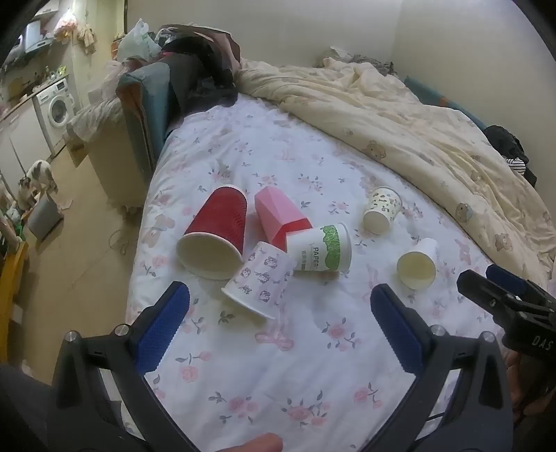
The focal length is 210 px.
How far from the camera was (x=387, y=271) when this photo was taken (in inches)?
12.63

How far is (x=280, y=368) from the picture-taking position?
0.210 metres

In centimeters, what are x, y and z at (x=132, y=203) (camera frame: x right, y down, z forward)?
(-69.2, -9.2, 83.5)

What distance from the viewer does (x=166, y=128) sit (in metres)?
0.474

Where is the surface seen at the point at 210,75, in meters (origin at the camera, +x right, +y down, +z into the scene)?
(-0.349, -0.749, 0.854)

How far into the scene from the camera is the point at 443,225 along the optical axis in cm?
39.5

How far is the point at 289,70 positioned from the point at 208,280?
1279mm

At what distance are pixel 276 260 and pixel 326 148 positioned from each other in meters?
0.430

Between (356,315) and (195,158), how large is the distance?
43.1 centimetres

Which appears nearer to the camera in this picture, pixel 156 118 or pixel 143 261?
pixel 143 261

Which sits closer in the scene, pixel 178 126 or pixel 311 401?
pixel 311 401

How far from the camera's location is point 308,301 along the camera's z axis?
0.278 meters

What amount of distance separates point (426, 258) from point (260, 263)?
0.814ft

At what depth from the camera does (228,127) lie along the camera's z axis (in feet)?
1.783

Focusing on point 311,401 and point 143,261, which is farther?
point 143,261

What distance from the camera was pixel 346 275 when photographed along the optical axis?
0.311m

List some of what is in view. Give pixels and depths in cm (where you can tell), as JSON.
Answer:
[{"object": "purple-print cup", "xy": [259, 280], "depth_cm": 21.6}, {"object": "cat", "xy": [38, 181]}, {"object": "spotted cup", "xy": [382, 209], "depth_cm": 34.6}, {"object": "pink faceted cup", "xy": [281, 216], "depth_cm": 29.2}, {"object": "cream bear-print duvet", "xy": [417, 132]}, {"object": "red ribbed cup", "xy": [215, 236], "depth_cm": 23.1}]

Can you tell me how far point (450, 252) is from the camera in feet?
1.139
